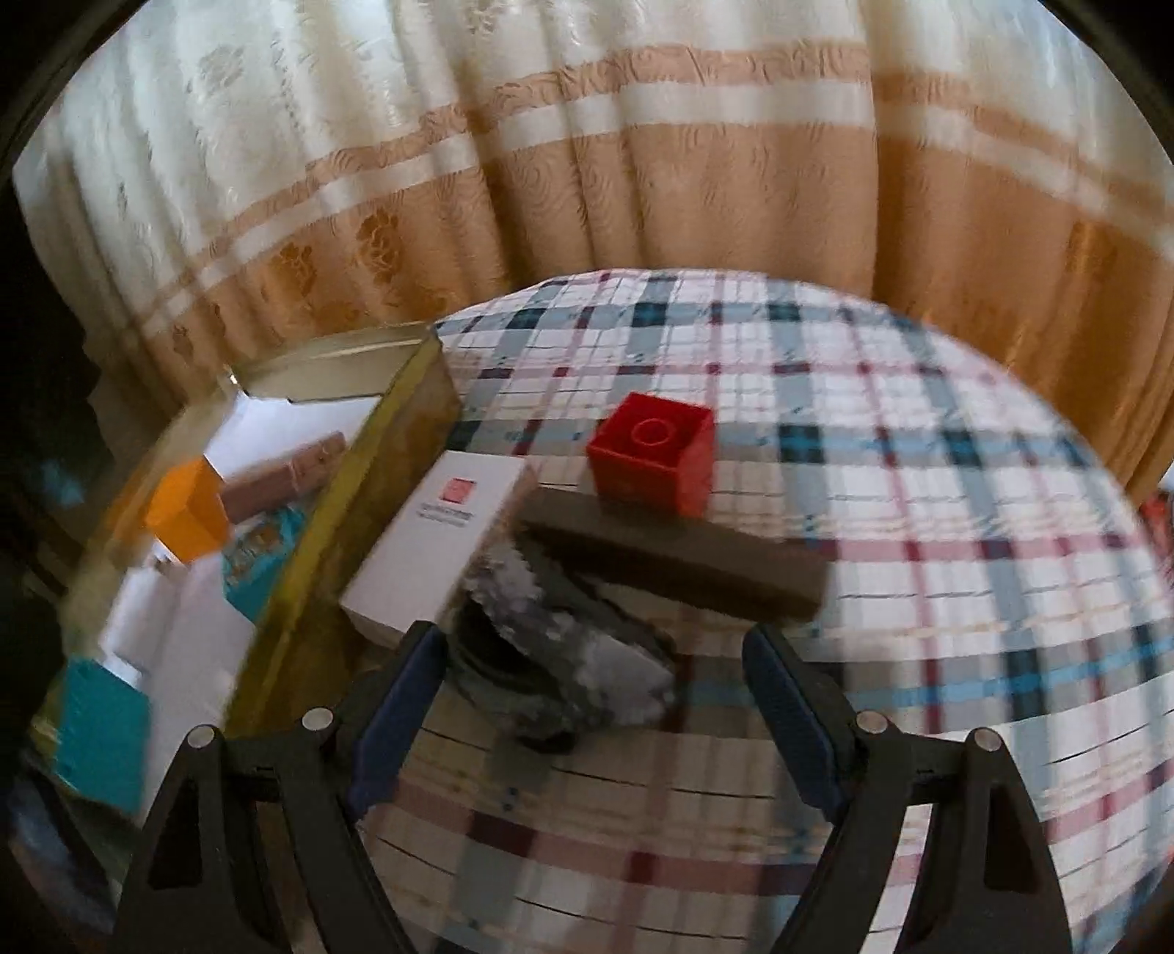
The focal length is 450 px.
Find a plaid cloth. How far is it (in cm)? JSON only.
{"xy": [918, 514], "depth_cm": 14.2}
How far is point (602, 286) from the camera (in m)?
0.29
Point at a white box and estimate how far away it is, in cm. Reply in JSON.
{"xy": [441, 544], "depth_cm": 14.4}
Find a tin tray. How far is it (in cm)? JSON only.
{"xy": [353, 514], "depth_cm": 14.7}
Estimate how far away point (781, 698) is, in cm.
8.4
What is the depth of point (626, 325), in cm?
25.8
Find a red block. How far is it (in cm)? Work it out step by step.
Position in the image: (654, 456)
Endpoints: (591, 440), (712, 467)
Size in pixels = sqrt((712 - 591)^2 + (467 - 440)^2) = 124 px
True size ≈ 4.1 cm
Distance from the camera = focal length * true size / size in pixels = 450 * 4.1 / 124 = 14.9 cm
